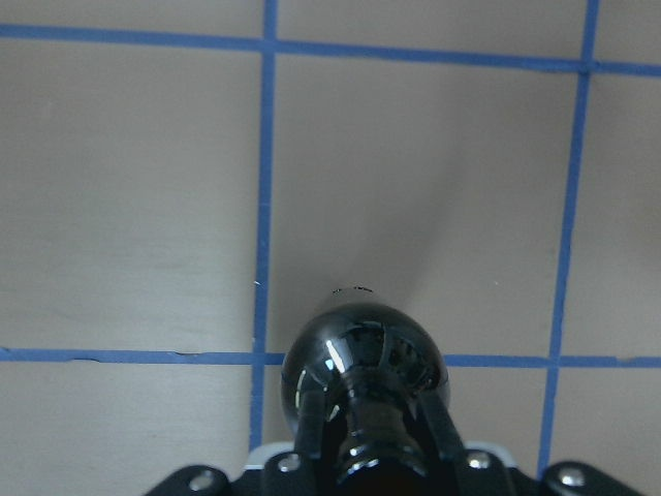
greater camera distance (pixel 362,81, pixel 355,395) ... pixel 362,81
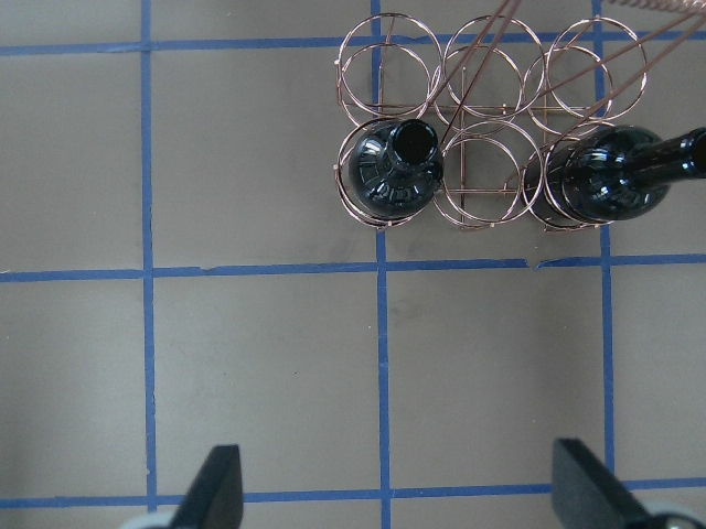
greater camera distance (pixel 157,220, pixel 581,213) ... pixel 157,220
